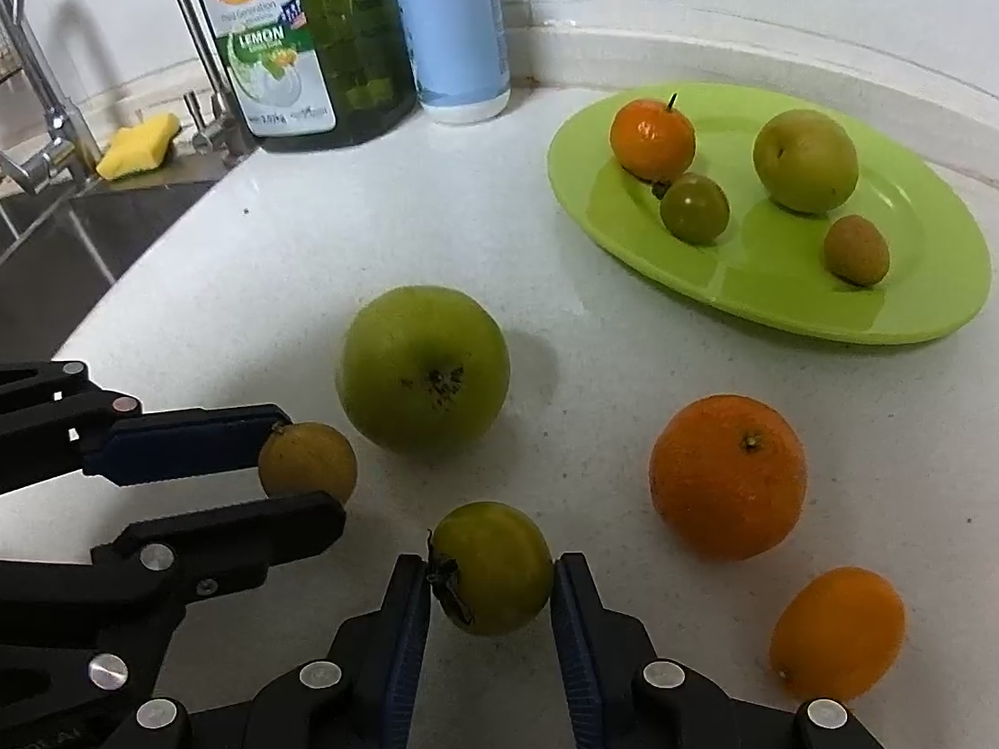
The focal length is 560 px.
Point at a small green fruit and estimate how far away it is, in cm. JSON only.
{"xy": [493, 567], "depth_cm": 10.7}
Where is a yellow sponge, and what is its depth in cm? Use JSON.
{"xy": [140, 148], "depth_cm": 40.5}
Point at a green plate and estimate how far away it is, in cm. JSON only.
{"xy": [923, 306], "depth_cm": 16.1}
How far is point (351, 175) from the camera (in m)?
0.292
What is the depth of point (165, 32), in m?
0.387
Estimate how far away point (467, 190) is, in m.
0.262
